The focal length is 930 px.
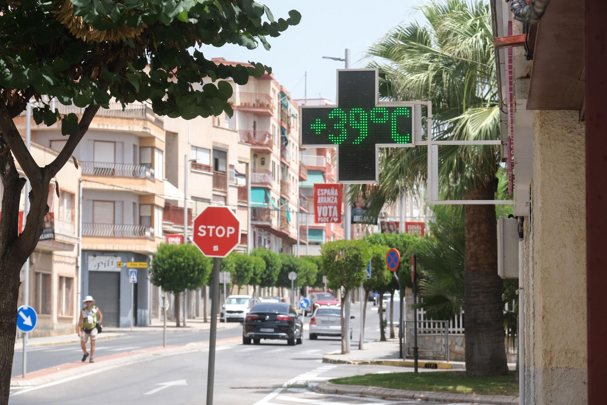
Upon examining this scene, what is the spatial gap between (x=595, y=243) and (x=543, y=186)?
3.28 metres

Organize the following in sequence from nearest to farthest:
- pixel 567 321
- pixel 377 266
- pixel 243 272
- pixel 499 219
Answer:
pixel 567 321
pixel 499 219
pixel 377 266
pixel 243 272

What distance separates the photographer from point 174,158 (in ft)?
232

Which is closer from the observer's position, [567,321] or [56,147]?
[567,321]

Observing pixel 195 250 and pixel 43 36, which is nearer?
pixel 43 36

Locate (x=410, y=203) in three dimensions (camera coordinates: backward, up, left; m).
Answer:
(-19.31, -0.02, -2.22)

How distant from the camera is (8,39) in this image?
5.70 m

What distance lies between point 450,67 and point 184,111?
36.8 ft

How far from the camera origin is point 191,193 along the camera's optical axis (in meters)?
71.1

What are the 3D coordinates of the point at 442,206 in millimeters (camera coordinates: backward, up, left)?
(-20641, -91, -3105)

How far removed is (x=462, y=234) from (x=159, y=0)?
49.3ft

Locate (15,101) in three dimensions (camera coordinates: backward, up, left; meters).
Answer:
(-6.39, 0.70, 1.99)

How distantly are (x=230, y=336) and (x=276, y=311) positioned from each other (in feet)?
21.6

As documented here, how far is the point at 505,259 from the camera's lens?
34.6ft

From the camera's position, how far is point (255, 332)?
33.3m

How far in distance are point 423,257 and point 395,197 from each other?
2.24 m

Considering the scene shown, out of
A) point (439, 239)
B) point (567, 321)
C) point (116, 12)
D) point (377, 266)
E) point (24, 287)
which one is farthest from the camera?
point (377, 266)

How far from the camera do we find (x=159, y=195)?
5816cm

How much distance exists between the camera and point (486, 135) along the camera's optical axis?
15102 mm

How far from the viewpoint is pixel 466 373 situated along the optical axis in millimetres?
17594

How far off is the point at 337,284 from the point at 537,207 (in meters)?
23.9

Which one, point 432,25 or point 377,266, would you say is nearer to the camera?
point 432,25

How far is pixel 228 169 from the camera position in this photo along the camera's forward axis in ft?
255
